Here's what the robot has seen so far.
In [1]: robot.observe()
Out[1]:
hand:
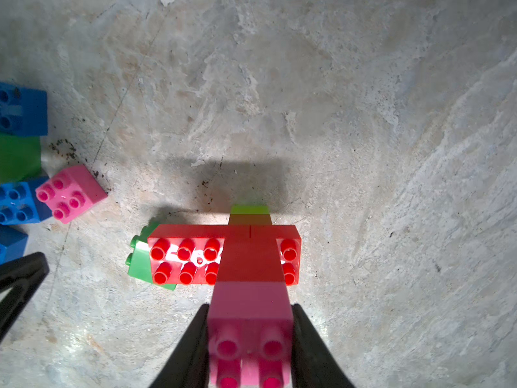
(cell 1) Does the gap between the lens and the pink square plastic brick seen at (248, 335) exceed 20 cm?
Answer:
No
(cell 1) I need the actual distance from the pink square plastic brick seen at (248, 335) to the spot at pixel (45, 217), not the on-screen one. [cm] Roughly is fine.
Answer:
About 19 cm
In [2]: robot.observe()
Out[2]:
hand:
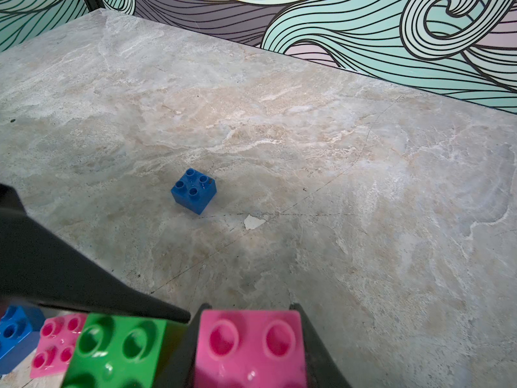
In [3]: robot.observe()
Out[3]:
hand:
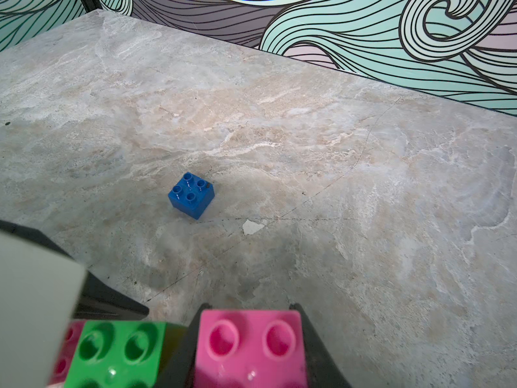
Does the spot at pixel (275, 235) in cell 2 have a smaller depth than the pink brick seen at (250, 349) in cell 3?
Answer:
No
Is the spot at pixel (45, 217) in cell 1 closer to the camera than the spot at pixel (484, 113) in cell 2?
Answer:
Yes
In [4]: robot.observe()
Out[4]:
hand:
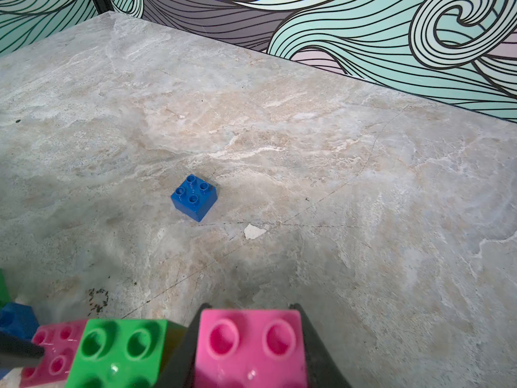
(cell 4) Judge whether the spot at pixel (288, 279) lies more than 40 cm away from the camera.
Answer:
No
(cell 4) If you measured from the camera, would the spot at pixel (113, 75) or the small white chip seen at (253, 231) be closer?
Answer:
The small white chip seen at (253, 231)
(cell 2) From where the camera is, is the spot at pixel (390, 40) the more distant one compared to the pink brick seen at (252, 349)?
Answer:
Yes
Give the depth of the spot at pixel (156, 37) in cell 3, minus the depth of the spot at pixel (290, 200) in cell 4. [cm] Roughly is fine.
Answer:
19 cm
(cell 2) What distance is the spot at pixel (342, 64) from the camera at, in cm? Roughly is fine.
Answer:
About 41 cm
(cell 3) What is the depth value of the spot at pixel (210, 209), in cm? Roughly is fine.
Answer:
About 22 cm
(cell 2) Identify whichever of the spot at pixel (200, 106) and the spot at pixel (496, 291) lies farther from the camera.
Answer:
The spot at pixel (200, 106)
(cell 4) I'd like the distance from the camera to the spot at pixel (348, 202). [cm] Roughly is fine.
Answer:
About 24 cm
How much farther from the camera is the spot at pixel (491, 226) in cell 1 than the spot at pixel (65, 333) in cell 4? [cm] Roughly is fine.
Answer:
7 cm
